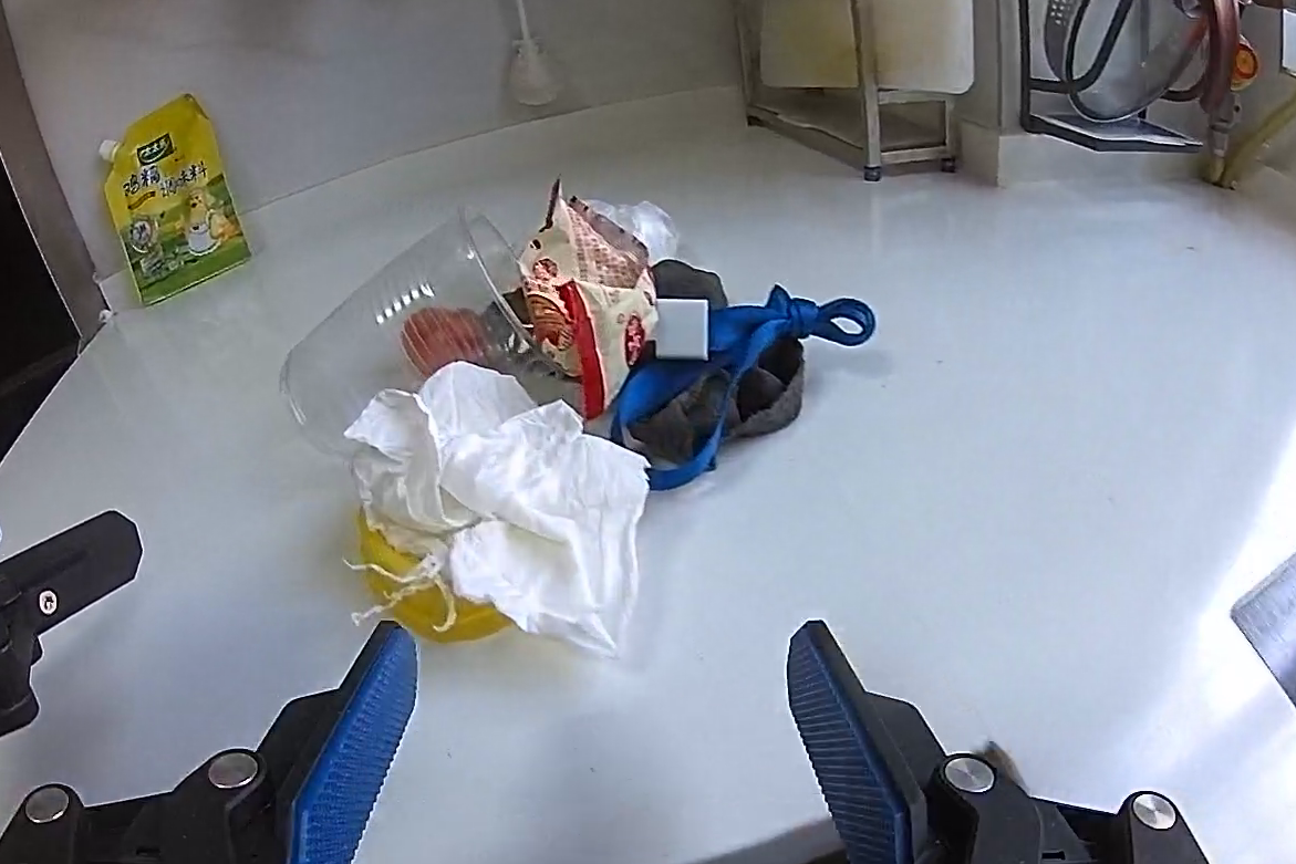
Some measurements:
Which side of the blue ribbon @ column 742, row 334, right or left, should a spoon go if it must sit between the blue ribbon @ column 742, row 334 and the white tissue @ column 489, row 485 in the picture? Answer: left
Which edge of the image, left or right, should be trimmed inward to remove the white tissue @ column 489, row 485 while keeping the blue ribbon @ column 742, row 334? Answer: left
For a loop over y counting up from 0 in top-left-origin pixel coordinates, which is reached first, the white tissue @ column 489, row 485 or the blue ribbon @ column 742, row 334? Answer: the blue ribbon
